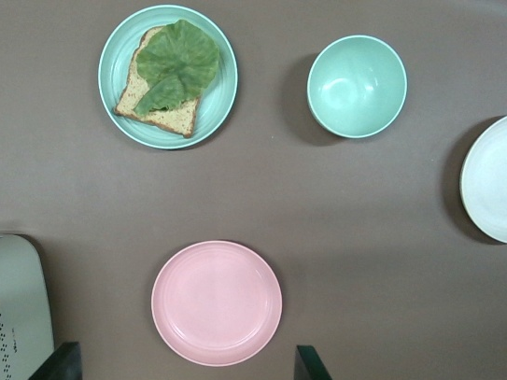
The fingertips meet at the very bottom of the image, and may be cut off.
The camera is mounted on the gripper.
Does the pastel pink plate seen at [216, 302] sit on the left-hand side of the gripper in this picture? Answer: No
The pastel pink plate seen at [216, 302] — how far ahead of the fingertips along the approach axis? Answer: Roughly 40.1cm
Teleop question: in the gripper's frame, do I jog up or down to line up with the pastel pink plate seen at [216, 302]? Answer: Down
